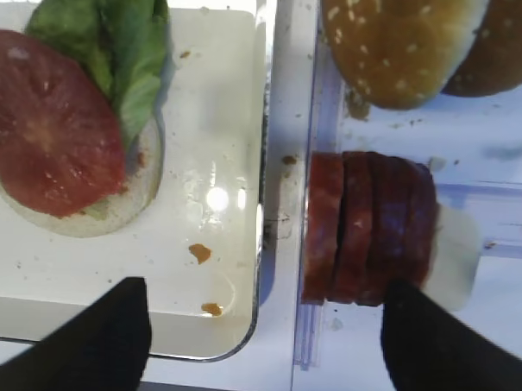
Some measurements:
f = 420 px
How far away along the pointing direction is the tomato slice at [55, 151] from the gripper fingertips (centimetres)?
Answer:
Looks like 8 cm.
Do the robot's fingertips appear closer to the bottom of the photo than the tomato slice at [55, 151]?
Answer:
Yes.
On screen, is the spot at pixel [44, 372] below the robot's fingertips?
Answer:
Yes.
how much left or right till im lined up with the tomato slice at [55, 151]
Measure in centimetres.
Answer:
It's 9 cm to the left.
